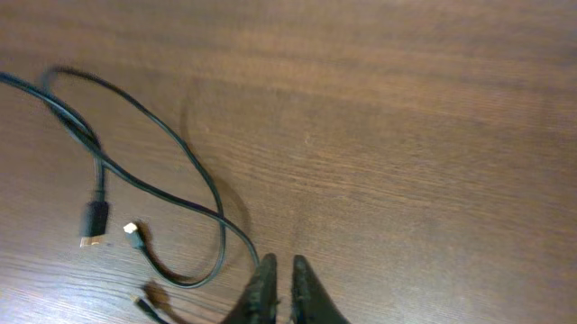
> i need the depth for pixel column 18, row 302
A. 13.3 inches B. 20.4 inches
A
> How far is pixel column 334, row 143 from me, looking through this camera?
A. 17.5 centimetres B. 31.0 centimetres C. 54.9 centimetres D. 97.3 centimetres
B
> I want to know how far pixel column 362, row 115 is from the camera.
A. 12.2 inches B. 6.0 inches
A
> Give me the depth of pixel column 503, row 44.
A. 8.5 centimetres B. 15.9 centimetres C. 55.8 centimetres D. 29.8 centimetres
D
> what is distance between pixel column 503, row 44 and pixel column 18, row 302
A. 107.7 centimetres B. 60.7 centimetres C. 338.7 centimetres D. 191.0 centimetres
B
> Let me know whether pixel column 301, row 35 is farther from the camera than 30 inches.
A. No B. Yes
A
